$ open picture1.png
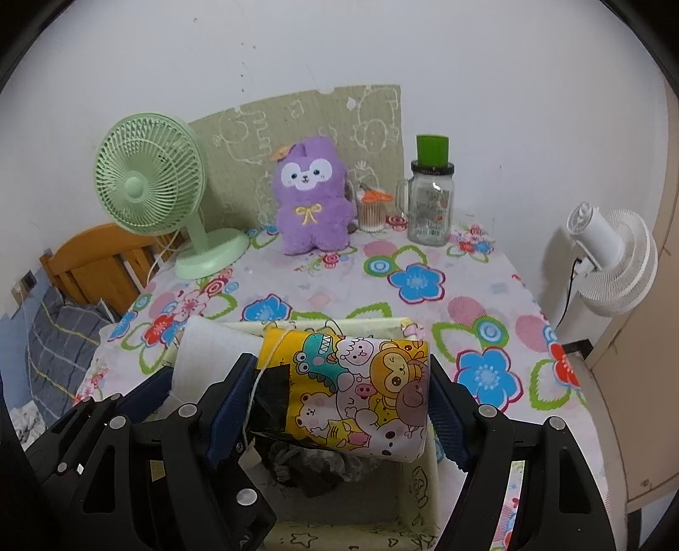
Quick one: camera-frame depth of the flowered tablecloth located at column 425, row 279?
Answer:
~36.4 cm
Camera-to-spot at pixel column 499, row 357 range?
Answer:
~24.5 cm
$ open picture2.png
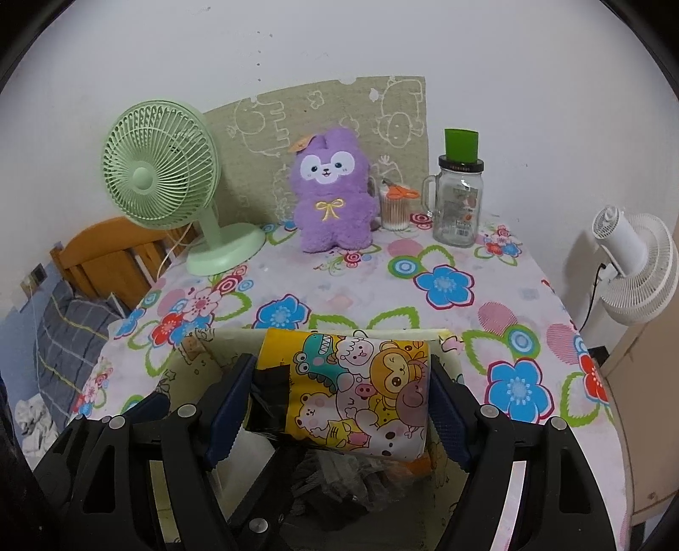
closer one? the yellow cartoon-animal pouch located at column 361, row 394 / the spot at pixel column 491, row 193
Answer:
the yellow cartoon-animal pouch located at column 361, row 394
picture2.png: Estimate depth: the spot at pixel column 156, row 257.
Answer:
~61.1 cm
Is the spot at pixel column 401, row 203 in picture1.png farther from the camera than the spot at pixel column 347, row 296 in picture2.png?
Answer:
yes
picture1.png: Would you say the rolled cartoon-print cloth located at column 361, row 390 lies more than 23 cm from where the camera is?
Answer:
no
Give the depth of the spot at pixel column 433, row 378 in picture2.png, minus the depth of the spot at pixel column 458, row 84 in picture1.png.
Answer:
-25.7 cm
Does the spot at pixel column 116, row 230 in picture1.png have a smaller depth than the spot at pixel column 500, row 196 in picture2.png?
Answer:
no
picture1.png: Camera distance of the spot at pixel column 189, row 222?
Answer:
~43.4 cm
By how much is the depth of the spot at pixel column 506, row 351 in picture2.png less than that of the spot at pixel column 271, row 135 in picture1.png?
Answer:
21.3 cm
